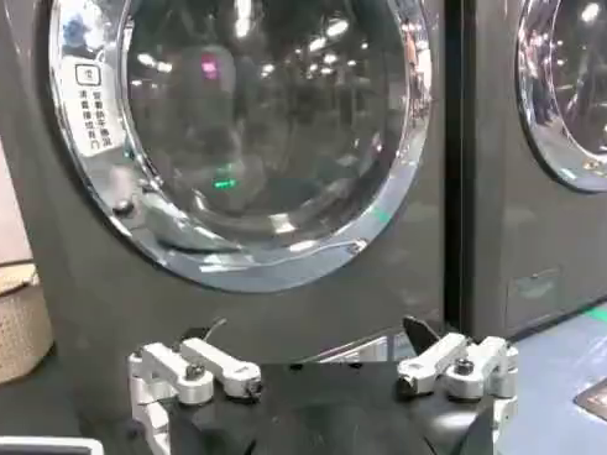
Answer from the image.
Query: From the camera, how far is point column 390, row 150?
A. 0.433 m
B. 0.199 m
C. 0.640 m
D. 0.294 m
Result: C
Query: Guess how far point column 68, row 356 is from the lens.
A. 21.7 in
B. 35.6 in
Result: A
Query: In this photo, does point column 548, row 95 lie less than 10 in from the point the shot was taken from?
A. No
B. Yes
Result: A
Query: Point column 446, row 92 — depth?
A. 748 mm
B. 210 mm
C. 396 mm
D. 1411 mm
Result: A
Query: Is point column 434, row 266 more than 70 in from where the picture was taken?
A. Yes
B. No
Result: B
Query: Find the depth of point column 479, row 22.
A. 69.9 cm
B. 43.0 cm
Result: A
